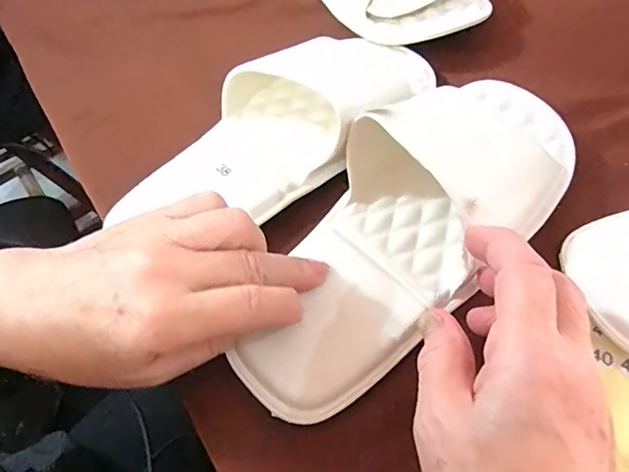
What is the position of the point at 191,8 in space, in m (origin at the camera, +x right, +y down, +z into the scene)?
(-0.108, -0.198, 0.406)

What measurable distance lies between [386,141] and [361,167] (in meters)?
0.021

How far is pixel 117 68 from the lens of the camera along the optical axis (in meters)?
0.378

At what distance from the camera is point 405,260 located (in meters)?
0.252

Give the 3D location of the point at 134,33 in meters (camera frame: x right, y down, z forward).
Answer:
(-0.152, -0.171, 0.392)

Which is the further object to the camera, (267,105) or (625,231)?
(267,105)

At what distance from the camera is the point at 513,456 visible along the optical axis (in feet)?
0.472

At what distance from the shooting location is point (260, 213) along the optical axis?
0.270 m

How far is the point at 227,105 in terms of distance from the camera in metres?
0.311

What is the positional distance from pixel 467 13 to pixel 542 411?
0.934 feet

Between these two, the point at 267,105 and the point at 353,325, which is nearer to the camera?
the point at 353,325

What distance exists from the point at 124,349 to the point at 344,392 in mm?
101

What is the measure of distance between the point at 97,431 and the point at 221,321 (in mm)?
410

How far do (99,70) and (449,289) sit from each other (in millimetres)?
319

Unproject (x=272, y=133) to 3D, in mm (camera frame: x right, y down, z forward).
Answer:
(-28, -67, 306)

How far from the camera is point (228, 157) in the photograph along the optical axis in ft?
0.956

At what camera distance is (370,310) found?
0.780 ft

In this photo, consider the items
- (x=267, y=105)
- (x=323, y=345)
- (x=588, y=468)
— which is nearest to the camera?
(x=588, y=468)

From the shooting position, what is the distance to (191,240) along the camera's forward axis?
0.203m

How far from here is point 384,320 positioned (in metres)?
0.235

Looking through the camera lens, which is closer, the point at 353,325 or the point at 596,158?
the point at 353,325

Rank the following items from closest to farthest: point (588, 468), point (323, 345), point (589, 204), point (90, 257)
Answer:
1. point (588, 468)
2. point (90, 257)
3. point (323, 345)
4. point (589, 204)

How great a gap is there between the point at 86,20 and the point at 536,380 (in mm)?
425
